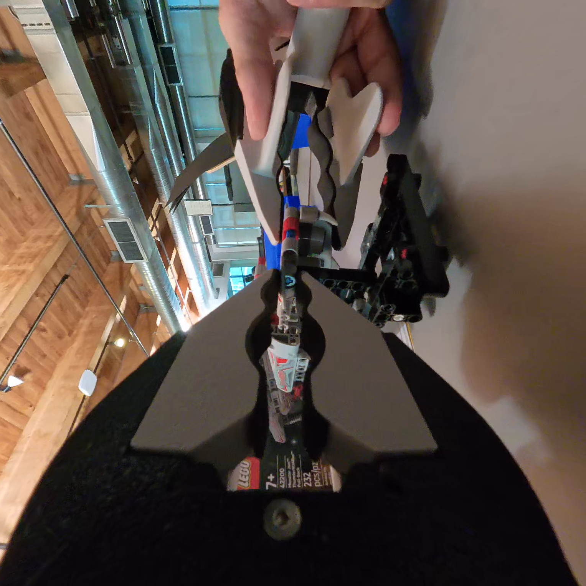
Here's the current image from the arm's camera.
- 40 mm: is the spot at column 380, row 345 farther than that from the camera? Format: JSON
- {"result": true}
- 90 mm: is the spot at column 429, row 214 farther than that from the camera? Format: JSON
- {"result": true}
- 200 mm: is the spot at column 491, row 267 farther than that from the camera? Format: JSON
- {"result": false}
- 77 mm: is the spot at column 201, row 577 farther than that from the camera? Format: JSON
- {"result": false}
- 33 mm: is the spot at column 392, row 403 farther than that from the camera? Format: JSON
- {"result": true}
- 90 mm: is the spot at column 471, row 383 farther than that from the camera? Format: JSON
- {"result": true}
